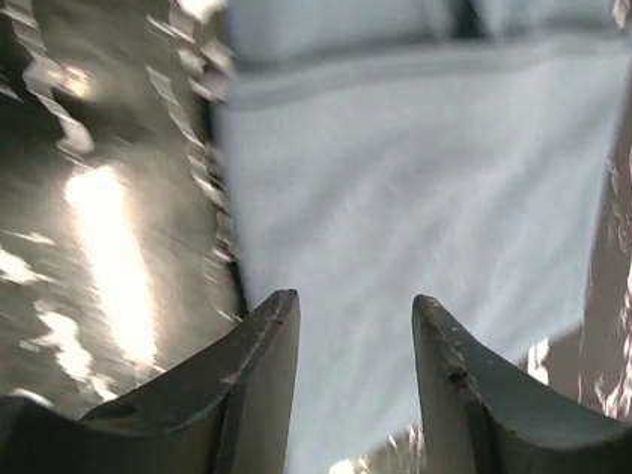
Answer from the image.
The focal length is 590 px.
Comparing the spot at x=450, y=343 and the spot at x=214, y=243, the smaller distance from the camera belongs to the spot at x=450, y=343.
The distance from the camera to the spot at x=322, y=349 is 28.4 cm.
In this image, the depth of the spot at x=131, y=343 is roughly 24.0 cm.
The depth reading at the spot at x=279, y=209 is 25.2 cm.
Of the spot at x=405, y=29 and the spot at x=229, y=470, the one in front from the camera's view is the spot at x=229, y=470.
